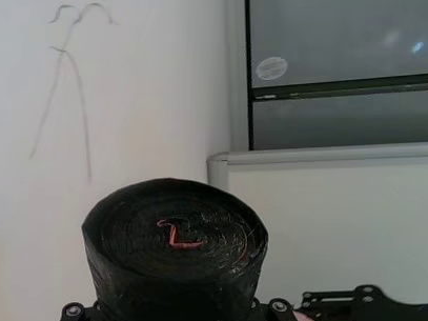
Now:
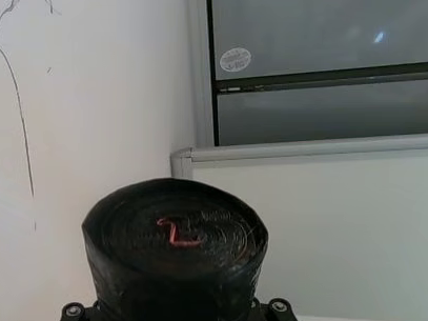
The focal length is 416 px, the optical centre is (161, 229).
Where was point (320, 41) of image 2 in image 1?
[356, 50]
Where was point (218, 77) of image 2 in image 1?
[254, 85]
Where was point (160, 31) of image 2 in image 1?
[200, 40]
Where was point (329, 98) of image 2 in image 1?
[365, 106]
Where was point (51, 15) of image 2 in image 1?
[110, 25]
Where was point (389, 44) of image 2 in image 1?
[426, 53]
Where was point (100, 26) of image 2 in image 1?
[149, 36]
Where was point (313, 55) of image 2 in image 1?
[349, 63]
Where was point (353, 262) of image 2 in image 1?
[386, 269]
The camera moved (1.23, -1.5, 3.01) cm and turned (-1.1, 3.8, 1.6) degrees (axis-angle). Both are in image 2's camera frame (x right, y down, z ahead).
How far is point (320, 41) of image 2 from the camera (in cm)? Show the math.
In image 1: (356, 50)
Lens distortion: small
With the camera's turn undone = (356, 50) rotated by (1.1, -3.8, -1.6) degrees = (320, 41)
Disparity in x = 320 - 320 = 0 px, too small to triangulate
Depth ≈ 109.8 cm
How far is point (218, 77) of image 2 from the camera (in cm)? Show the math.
In image 1: (254, 85)
Lens distortion: small
With the camera's turn undone = (254, 85) rotated by (1.1, -3.8, -1.6) degrees = (222, 76)
Disparity in x = 222 - 218 = 4 px, too small to triangulate
Depth ≈ 116.7 cm
